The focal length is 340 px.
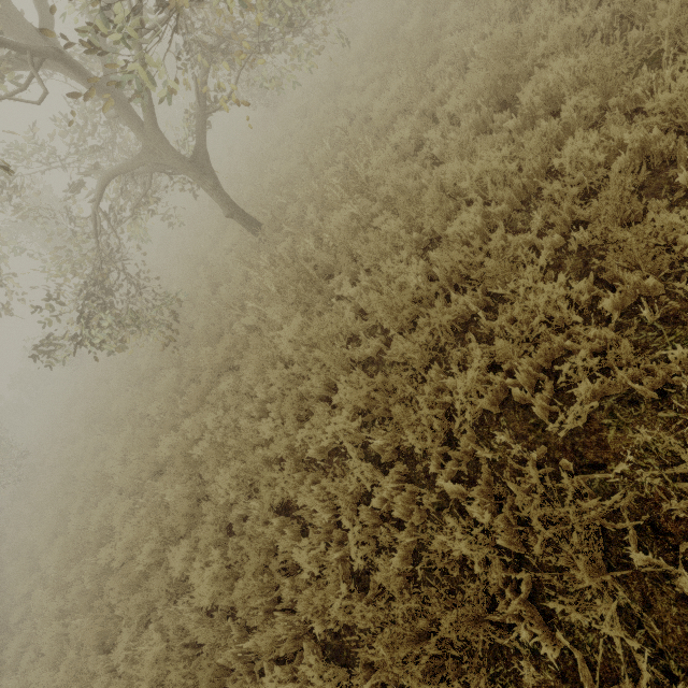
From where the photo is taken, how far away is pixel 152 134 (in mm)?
7008

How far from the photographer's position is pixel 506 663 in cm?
273

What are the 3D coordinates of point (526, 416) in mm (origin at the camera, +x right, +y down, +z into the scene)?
(1796, 715, 3391)

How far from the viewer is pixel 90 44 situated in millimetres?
3916

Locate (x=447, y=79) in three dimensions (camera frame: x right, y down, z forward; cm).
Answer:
(191, -487, 632)

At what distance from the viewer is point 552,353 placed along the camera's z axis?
3355mm

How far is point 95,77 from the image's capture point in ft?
14.0

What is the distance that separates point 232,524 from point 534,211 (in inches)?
254

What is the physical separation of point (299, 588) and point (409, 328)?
349 cm

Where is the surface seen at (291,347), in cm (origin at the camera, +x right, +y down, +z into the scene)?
(-92, 7, 607)

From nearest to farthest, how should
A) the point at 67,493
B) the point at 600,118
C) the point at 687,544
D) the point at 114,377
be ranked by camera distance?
the point at 687,544 < the point at 600,118 < the point at 67,493 < the point at 114,377

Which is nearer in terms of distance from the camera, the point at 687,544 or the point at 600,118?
the point at 687,544

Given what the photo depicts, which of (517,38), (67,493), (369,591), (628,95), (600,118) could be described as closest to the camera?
(369,591)

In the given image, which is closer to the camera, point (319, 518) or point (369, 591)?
point (369, 591)

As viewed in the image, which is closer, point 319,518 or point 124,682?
point 319,518

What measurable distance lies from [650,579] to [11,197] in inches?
498

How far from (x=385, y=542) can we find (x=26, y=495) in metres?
21.3

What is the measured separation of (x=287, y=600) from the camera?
163 inches

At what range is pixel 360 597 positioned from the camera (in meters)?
3.62

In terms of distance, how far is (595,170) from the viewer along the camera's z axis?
388 cm

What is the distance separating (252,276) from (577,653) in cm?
801

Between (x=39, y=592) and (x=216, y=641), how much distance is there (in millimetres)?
8602

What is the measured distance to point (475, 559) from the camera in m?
2.76
